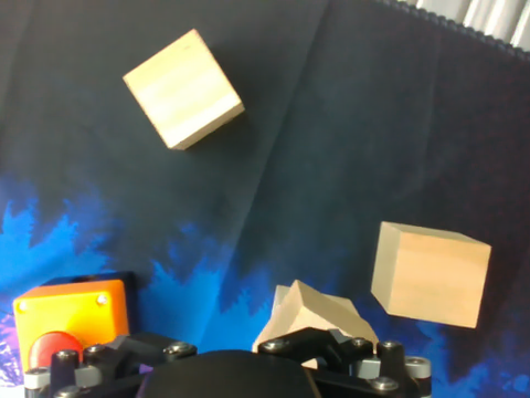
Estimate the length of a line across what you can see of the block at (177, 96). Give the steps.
Physical size ≈ 6.0 cm
Opposite edges: (148, 116), (220, 68)
Size in pixels = sqrt((220 - 148)^2 + (116 - 68)^2) = 87 px
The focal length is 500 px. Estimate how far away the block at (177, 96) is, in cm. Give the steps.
Depth = focal length * physical size / size in pixels = 500 * 6.0 / 87 = 34.5 cm
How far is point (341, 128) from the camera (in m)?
0.400
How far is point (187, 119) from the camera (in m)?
0.350
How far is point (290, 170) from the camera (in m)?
0.406
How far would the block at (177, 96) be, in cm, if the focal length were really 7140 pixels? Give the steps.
Depth = focal length * physical size / size in pixels = 7140 * 6.0 / 87 = 492.4 cm
